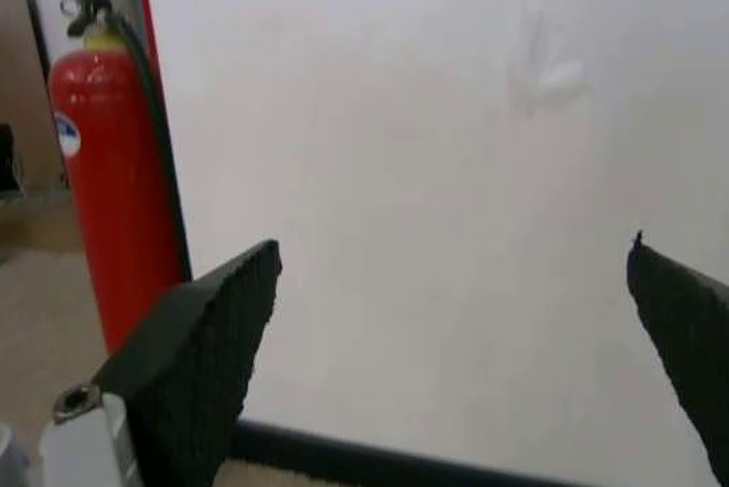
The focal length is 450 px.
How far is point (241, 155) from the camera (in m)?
0.52
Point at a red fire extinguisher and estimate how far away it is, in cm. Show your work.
Position in the image: (112, 126)
Opposite edges: (66, 163), (167, 143)
Apparent size = √((167 − 66)² + (163 − 143)²) = 103 px
Real size ≈ 12.2 cm
Depth = focal length × real size / apparent size = 450 × 12.2 / 103 = 53.3 cm
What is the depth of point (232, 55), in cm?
49.3
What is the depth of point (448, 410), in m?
0.53
